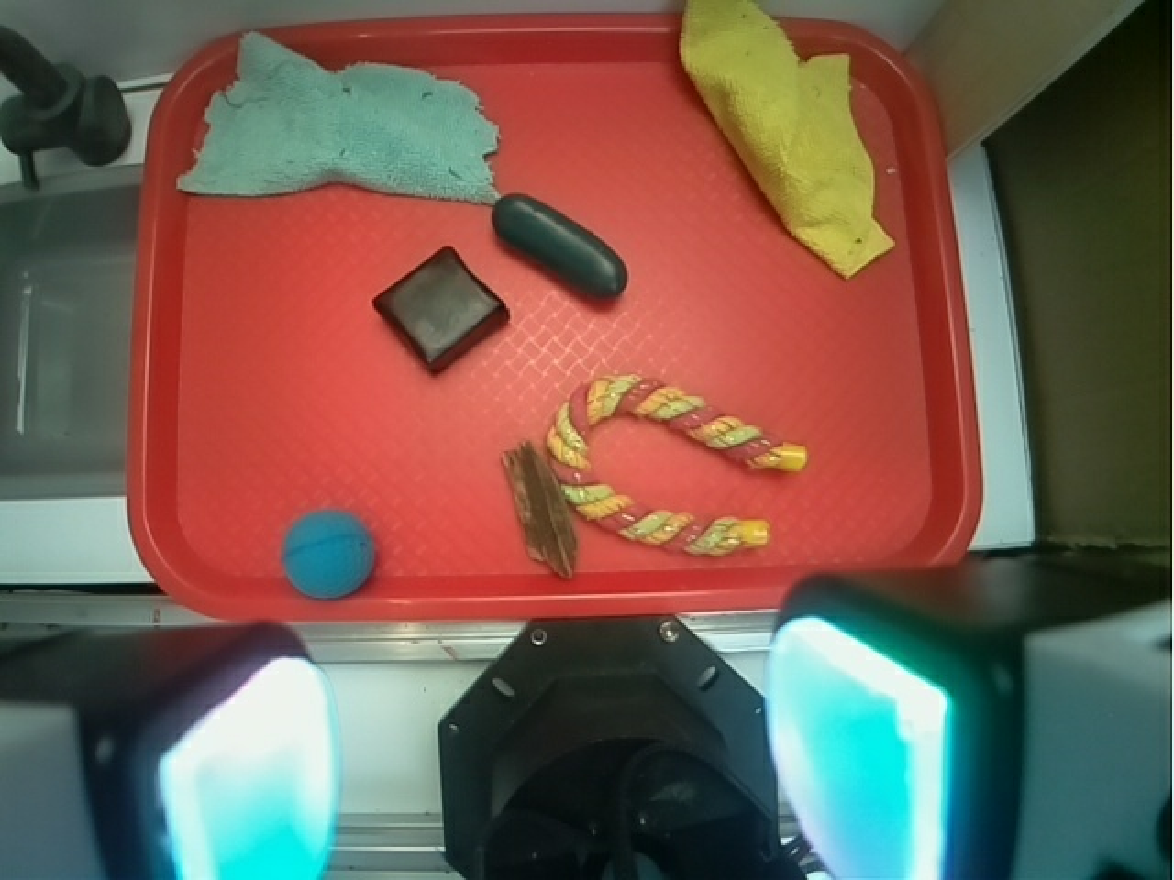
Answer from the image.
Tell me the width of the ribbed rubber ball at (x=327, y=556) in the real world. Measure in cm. around 3.9 centimeters
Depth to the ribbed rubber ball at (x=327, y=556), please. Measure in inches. around 10.3 inches
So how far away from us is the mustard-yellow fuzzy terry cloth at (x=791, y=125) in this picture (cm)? around 28.0 centimeters
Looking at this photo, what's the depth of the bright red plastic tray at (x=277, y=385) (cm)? around 29.6 centimeters
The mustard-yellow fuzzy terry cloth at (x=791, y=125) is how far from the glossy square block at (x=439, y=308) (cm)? around 18.9 centimeters
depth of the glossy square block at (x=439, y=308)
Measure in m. around 0.281 meters
